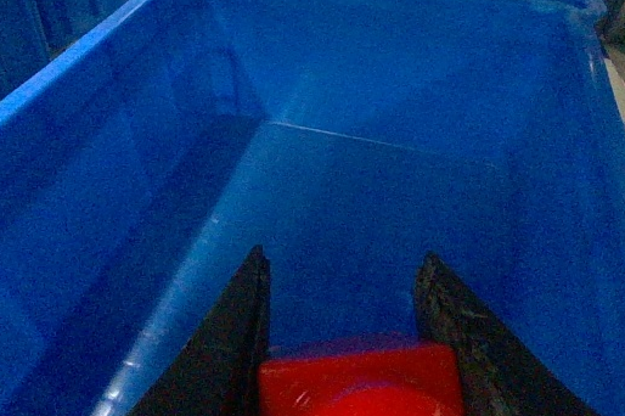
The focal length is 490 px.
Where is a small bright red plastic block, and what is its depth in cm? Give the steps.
Position in the image: (356, 391)
Opposite edges: (259, 388), (460, 388)
Span in the image = 460 - 259 = 201 px
Physical span ≈ 3.1 cm
Distance from the camera = focal length · physical span / span in the image = 490 · 3.1 / 201 = 7.6 cm
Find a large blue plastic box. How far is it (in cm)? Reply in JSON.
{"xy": [9, 152], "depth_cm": 25.9}
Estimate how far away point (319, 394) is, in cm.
7.1
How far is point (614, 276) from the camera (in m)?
0.197
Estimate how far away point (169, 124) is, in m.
0.430
